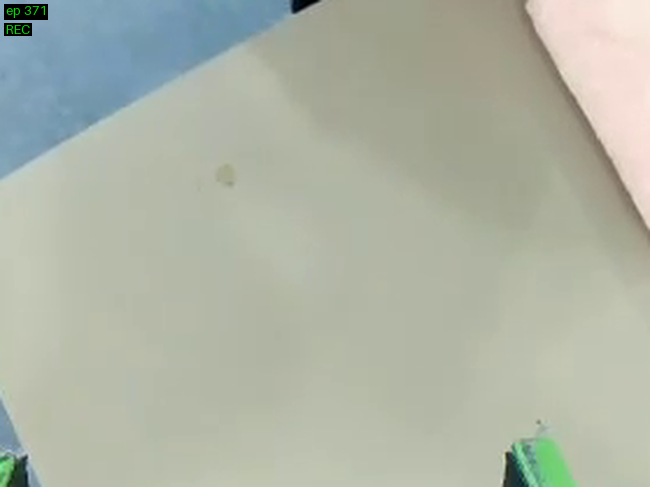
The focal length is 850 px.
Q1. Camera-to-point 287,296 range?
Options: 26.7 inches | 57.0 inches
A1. 26.7 inches

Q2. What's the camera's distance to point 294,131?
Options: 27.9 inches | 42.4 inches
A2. 27.9 inches

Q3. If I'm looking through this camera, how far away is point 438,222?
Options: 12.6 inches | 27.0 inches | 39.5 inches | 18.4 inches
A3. 27.0 inches

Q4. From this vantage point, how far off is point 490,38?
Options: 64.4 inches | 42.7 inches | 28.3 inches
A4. 28.3 inches

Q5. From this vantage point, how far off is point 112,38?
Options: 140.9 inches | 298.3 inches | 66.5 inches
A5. 66.5 inches

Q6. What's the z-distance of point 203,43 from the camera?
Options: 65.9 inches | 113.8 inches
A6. 65.9 inches

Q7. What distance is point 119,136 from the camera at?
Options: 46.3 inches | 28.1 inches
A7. 28.1 inches

